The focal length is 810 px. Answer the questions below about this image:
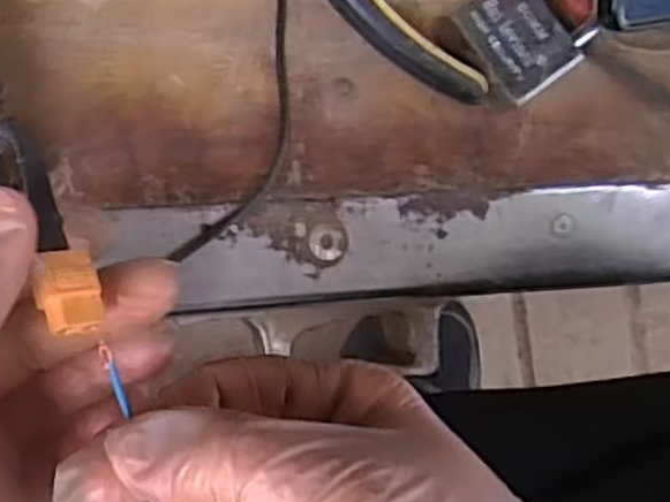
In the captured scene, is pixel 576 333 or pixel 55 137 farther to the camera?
pixel 576 333

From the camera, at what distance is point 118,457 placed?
0.602 feet

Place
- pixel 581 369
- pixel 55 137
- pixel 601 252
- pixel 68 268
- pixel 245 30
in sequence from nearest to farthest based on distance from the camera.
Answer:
pixel 68 268, pixel 55 137, pixel 245 30, pixel 601 252, pixel 581 369

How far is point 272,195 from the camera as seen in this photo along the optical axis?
1.063ft

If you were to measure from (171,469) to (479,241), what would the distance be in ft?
0.677

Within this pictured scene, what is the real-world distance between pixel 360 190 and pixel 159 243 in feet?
0.278

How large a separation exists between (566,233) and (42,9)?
9.19 inches

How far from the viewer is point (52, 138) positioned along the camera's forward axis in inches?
11.54

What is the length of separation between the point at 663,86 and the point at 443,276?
12.8cm

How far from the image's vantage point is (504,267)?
0.363 meters

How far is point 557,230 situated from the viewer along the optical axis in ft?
1.209

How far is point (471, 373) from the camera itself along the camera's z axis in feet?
2.129

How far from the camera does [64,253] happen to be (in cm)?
19.8

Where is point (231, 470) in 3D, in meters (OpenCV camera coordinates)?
(-0.022, 0.046, 0.174)

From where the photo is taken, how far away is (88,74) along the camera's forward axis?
0.300m

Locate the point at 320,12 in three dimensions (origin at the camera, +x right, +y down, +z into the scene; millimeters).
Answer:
(-7, -98, 336)

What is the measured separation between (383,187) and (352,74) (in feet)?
0.158

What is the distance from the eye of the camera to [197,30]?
31.7 centimetres

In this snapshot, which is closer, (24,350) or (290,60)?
(24,350)

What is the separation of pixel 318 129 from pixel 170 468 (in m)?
0.183

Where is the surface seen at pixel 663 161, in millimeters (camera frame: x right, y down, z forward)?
(133, -39, 384)

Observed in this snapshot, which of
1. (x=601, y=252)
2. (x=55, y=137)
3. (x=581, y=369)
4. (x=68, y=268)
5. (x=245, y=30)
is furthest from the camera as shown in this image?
(x=581, y=369)

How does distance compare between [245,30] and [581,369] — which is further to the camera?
[581,369]
